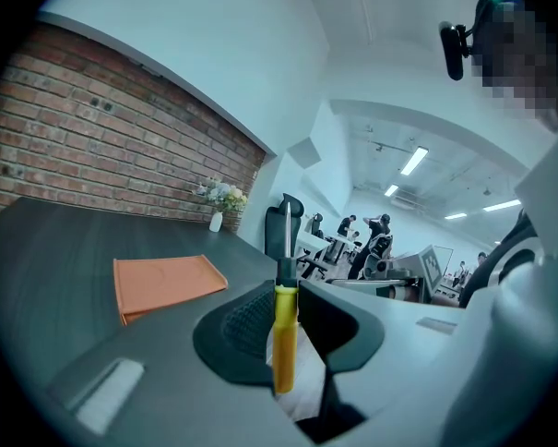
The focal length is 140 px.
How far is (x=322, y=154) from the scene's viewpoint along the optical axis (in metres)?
1.215

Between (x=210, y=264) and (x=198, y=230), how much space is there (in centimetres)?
46.3

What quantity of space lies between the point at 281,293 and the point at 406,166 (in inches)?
150.95

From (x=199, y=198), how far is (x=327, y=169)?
196.6cm

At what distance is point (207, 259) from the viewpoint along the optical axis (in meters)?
0.370

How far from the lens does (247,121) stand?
707mm

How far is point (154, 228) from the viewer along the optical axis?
0.519 meters

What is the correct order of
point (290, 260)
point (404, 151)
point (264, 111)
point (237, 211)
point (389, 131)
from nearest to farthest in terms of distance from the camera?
point (290, 260), point (264, 111), point (237, 211), point (389, 131), point (404, 151)

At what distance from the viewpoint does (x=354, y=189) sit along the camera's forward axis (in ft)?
15.781

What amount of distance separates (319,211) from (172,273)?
310.4 cm

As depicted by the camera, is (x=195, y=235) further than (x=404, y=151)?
No

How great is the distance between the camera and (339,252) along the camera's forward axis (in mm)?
4072

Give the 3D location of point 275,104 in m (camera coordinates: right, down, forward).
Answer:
(-0.032, -0.830, 0.789)

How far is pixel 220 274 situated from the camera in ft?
1.100

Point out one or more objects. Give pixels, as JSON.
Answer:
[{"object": "brick wall", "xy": [99, 121]}]

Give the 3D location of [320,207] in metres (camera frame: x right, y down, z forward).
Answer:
(0.939, -0.364, 3.049)

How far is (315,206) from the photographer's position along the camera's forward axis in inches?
109.15

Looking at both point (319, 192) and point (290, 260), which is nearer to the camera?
point (290, 260)
